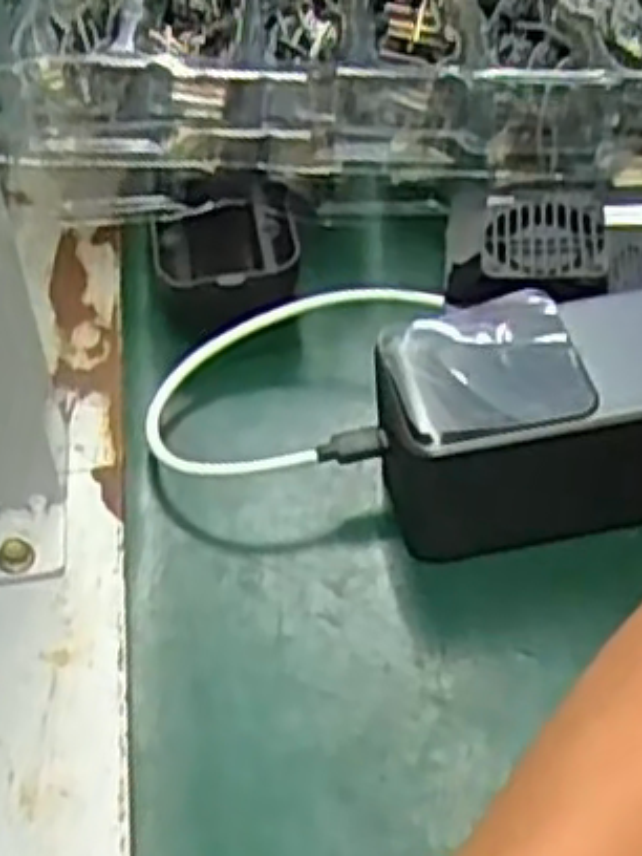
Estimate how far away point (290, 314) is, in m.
0.428
